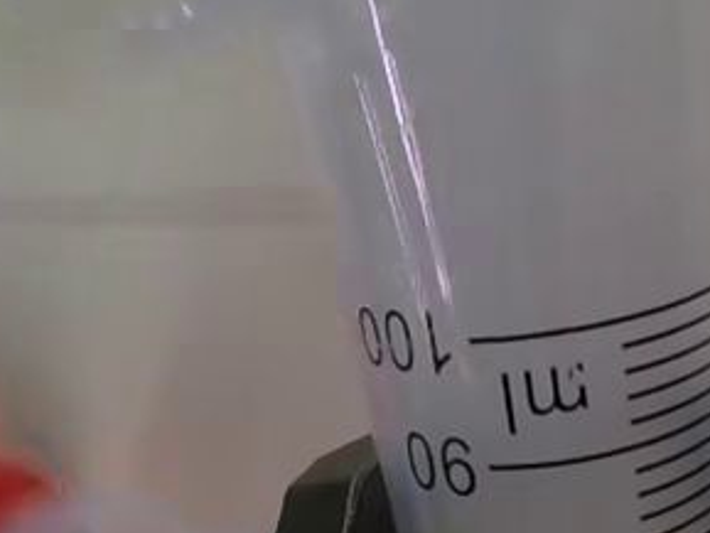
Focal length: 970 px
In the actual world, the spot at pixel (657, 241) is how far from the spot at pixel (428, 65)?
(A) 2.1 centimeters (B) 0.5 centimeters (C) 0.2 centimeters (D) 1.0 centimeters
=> (A) 2.1 centimeters
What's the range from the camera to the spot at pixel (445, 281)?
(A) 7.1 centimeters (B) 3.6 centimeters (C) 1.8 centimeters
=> (A) 7.1 centimeters
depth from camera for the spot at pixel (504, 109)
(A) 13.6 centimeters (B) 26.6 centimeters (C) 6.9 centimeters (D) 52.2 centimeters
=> (C) 6.9 centimeters
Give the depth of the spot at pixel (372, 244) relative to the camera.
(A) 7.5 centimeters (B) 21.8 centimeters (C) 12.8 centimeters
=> (A) 7.5 centimeters
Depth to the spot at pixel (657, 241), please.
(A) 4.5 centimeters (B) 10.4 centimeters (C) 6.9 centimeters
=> (C) 6.9 centimeters
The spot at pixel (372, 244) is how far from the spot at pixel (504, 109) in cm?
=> 1.4 centimeters
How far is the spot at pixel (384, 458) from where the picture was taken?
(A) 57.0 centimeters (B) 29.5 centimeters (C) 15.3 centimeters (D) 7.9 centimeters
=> (D) 7.9 centimeters
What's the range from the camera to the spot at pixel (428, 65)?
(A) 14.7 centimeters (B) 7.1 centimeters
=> (B) 7.1 centimeters
